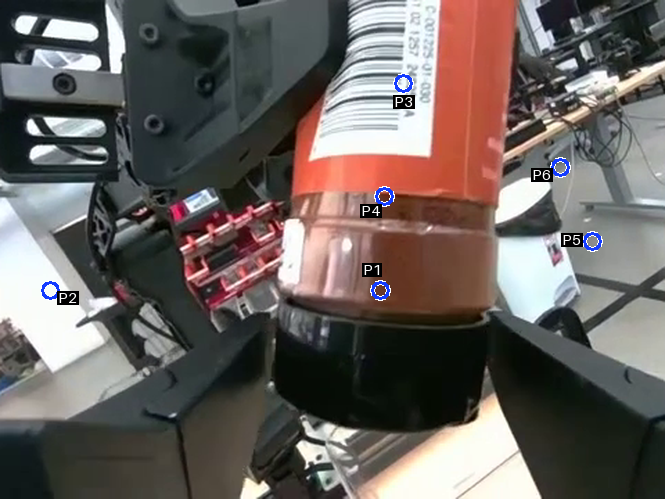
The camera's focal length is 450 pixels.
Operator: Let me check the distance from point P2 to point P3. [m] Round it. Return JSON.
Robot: {"value_m": 5.3}
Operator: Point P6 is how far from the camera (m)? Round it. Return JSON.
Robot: {"value_m": 4.1}
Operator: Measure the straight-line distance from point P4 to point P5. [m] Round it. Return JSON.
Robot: {"value_m": 3.1}
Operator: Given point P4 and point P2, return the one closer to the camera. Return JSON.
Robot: {"value": "point P4"}
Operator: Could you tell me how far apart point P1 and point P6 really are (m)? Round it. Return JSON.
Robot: {"value_m": 4.6}
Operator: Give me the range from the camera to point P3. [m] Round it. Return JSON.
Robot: {"value_m": 0.1}
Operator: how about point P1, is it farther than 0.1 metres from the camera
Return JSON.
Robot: {"value": false}
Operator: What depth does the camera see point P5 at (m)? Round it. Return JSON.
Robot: {"value_m": 2.7}
